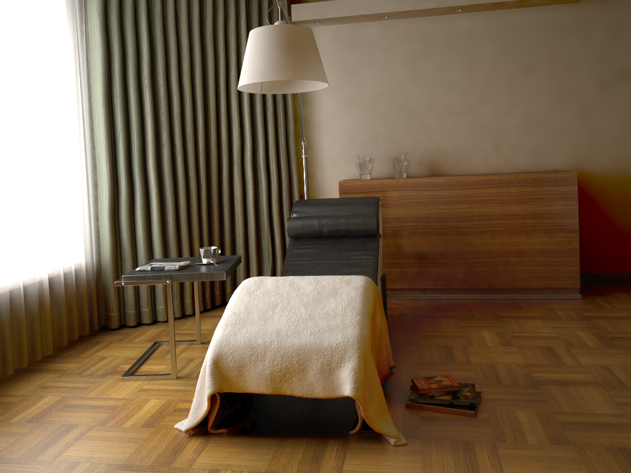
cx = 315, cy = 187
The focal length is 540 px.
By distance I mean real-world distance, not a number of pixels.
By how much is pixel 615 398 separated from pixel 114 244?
115 inches

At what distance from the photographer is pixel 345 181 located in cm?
406

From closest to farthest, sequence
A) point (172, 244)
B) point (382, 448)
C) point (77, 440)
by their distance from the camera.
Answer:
point (382, 448) → point (77, 440) → point (172, 244)

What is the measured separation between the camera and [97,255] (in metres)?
3.56

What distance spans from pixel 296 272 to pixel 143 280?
89cm

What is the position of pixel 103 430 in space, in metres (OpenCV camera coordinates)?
(-0.84, 0.97, 2.17)

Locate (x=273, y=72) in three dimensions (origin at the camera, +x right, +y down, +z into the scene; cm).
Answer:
(-19, -52, 247)

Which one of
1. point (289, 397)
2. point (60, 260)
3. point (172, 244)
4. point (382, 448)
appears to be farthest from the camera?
point (172, 244)

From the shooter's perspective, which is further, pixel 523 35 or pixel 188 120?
pixel 523 35

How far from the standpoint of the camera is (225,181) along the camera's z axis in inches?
159

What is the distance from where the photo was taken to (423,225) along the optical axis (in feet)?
13.0

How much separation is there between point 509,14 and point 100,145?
317 cm

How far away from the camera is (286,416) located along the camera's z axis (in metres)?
2.22

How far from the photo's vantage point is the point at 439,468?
180 cm

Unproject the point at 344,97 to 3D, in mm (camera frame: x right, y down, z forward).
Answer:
(235, -739, 4472)

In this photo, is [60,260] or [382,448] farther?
[60,260]

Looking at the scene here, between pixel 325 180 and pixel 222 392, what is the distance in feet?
8.76

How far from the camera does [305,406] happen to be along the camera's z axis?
90.9 inches

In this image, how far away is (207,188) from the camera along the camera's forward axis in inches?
158

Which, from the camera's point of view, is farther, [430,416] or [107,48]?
[107,48]

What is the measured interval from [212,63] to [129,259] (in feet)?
4.92

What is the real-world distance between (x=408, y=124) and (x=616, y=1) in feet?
5.82

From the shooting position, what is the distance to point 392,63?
14.4 feet
